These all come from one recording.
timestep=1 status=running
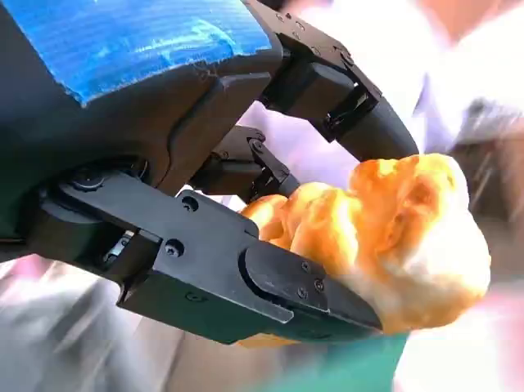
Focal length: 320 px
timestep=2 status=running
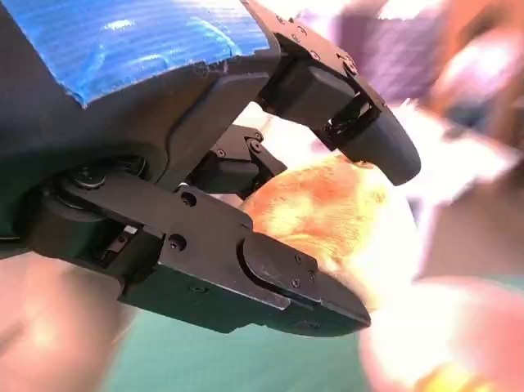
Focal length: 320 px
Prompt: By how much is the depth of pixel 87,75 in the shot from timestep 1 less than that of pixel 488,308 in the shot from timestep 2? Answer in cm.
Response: 27.3 centimeters.

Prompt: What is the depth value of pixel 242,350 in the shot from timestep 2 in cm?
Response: 35.3 centimeters.

